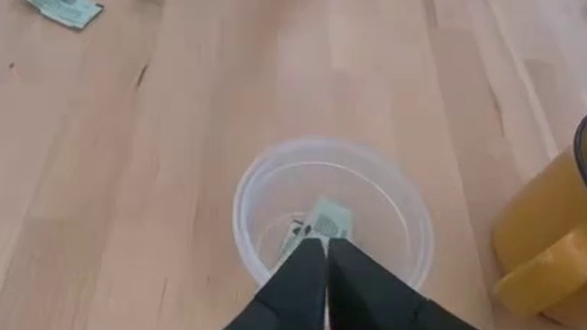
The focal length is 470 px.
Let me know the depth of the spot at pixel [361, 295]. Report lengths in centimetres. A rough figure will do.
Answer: 8
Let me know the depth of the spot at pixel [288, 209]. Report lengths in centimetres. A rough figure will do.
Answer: 29
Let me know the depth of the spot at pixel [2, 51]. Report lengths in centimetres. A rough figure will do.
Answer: 33
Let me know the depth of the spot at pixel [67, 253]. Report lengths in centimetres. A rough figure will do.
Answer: 25
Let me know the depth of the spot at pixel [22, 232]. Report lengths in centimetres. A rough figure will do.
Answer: 25
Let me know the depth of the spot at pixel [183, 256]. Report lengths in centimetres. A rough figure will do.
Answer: 27
